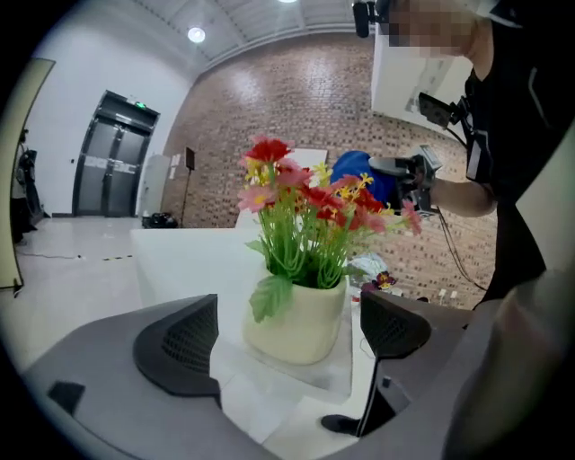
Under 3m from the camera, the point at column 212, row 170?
yes

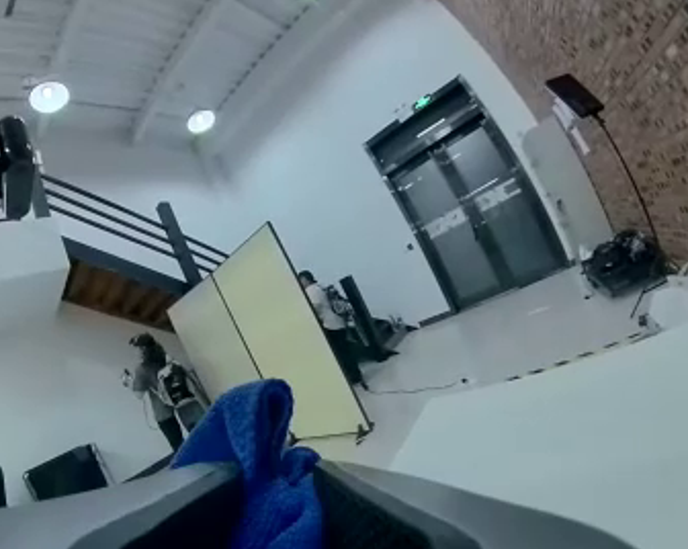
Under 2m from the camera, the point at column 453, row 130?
no

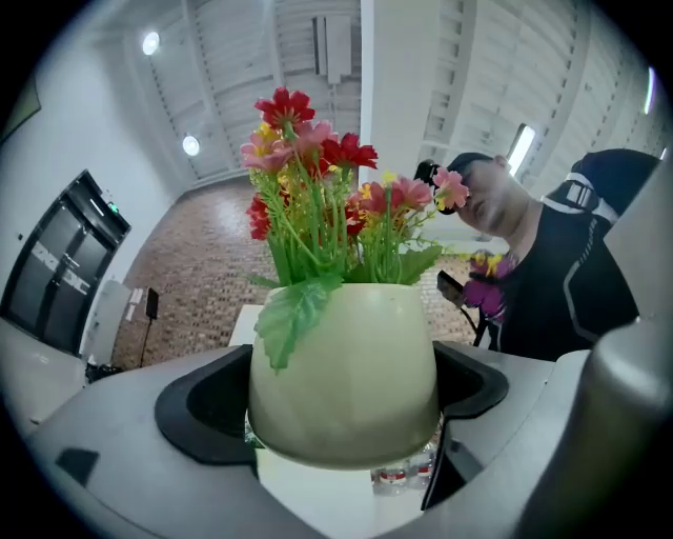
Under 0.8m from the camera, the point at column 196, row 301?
no

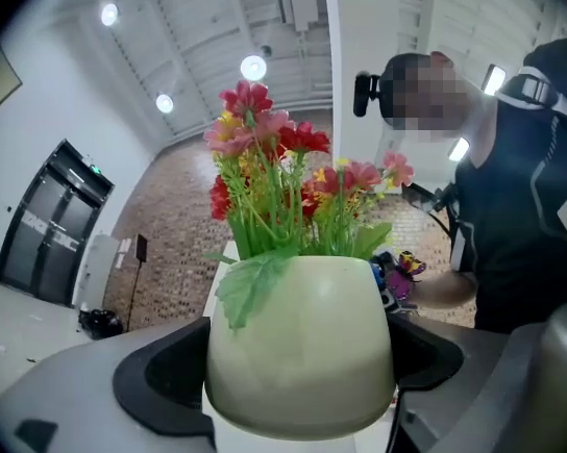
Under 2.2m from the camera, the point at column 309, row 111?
no

